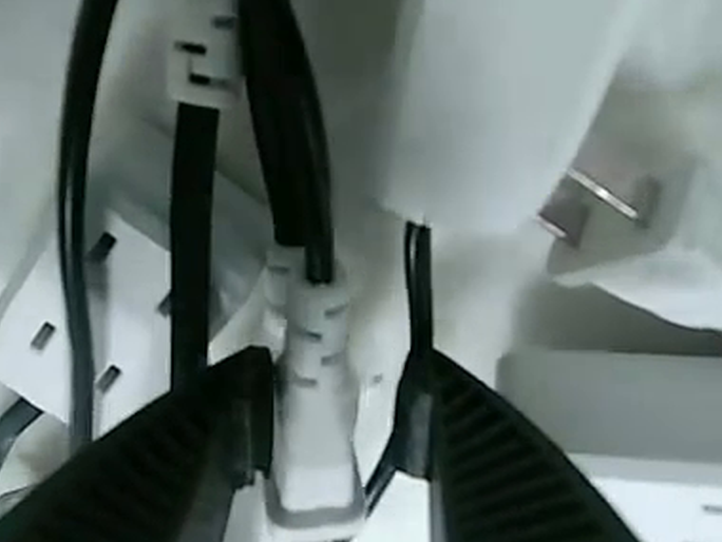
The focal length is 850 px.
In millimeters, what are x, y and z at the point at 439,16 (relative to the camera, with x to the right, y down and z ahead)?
(7, -23, 79)

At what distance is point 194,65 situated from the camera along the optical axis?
104 millimetres

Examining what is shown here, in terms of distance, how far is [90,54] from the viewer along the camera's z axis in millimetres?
96

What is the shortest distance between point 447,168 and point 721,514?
0.068 metres

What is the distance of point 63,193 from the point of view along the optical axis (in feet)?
0.346

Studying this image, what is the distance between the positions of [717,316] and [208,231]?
7.1 cm

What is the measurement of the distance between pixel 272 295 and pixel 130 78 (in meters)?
0.038

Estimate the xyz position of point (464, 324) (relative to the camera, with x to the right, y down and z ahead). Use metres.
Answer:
(0.016, 0.008, 0.135)

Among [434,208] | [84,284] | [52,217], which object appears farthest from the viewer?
[52,217]

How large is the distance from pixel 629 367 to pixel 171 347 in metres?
0.066

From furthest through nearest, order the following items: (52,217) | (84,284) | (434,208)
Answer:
(52,217)
(84,284)
(434,208)

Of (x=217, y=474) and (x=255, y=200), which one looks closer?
(x=217, y=474)

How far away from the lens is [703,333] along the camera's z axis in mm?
128

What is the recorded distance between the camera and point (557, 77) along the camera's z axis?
8.1 cm

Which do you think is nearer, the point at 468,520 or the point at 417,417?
the point at 468,520

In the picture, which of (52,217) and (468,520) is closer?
(468,520)

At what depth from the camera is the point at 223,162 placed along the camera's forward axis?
12.8 cm

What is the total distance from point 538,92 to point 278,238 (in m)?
0.048

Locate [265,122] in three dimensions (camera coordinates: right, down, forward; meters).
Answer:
(-0.012, -0.019, 0.108)

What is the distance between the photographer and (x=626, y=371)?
4.98 inches

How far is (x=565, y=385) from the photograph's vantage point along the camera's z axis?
0.126m

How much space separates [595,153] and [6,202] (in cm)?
9.4

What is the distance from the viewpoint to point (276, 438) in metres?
0.123
